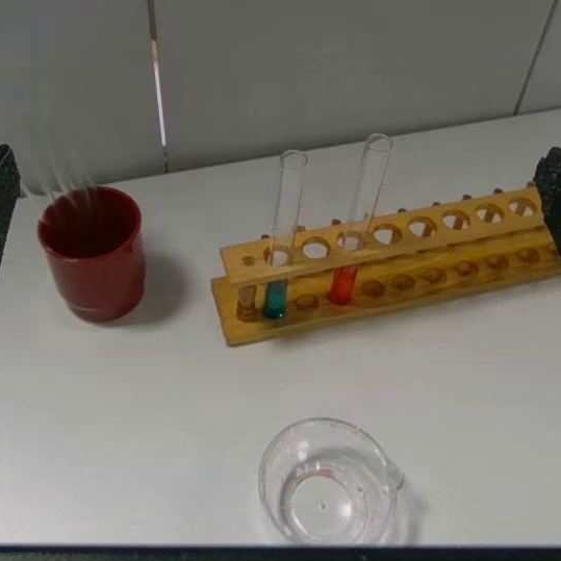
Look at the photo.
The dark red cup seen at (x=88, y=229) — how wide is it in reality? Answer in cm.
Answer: I'd estimate 7.3 centimeters.
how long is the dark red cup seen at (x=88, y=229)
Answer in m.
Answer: Looks like 0.109 meters.
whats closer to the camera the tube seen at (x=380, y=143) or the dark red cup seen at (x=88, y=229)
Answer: Closer: the tube
